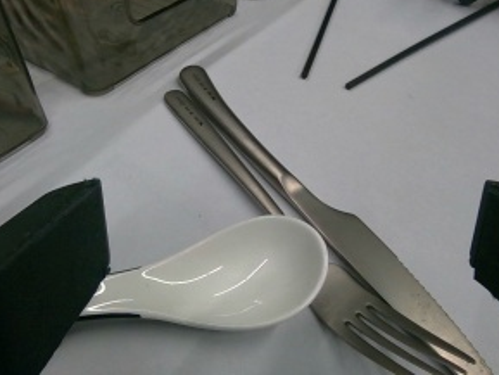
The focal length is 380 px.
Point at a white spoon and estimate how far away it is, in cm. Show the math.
Position in the image: (244, 279)
Endpoints: (190, 248), (222, 328)
Size in pixels = √((222 − 190)² + (328 − 248)²) = 86 px
Real size ≈ 3.3 cm
Distance = focal length × real size ÷ size in pixels = 380 × 3.3 ÷ 86 = 14.6 cm
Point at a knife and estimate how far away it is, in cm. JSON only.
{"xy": [351, 239], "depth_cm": 16.5}
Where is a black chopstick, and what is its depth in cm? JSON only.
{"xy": [496, 4], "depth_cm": 36.3}
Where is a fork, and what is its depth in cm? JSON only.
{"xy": [356, 313], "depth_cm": 14.2}
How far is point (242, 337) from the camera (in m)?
0.136
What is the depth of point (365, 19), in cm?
32.1
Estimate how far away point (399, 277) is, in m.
0.153
